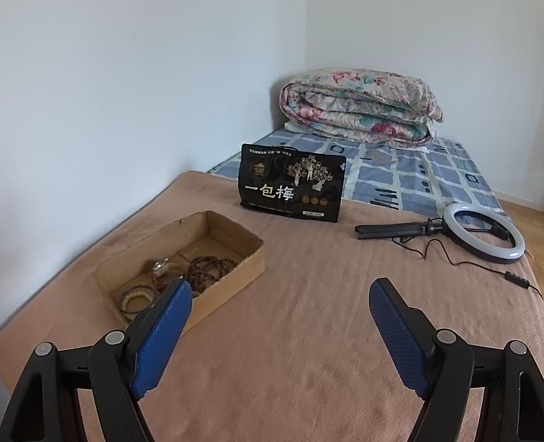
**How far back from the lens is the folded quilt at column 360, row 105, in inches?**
42.3 inches

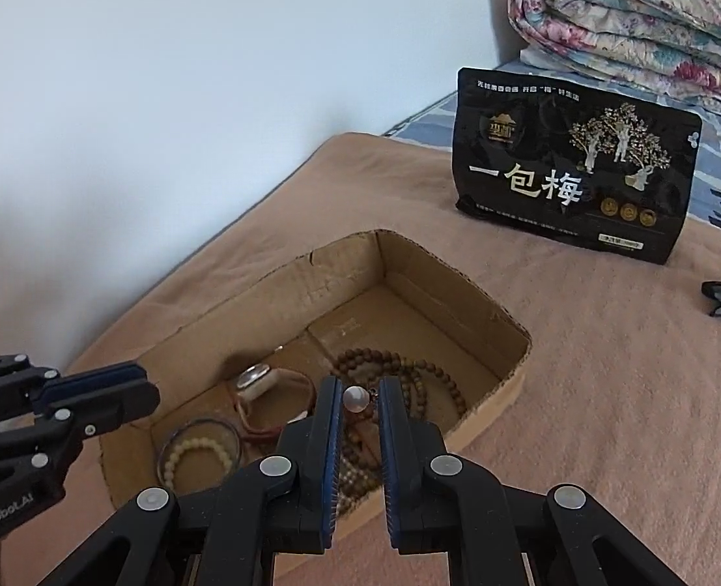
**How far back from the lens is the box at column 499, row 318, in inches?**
9.2 inches

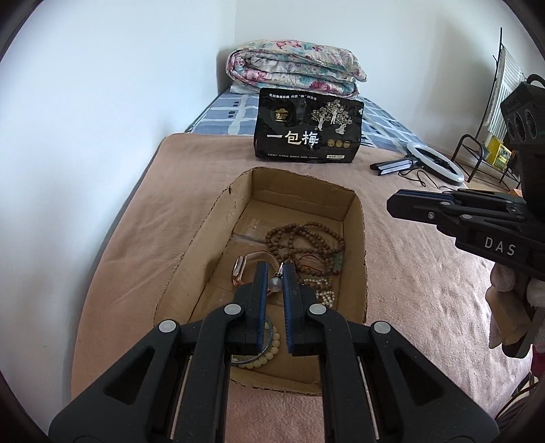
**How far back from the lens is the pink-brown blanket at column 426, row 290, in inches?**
9.3 inches

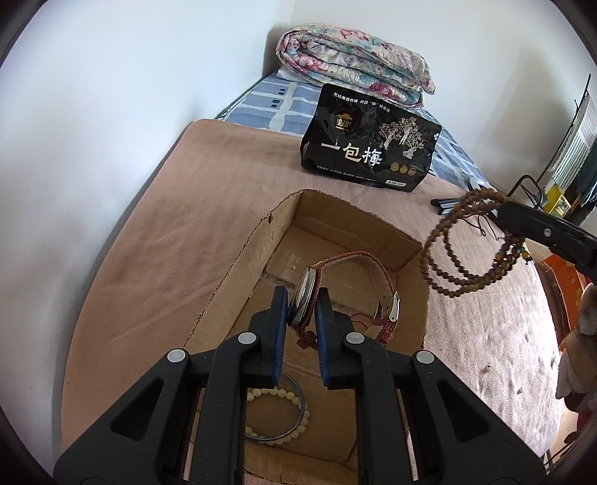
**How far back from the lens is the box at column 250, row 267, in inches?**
8.0 inches

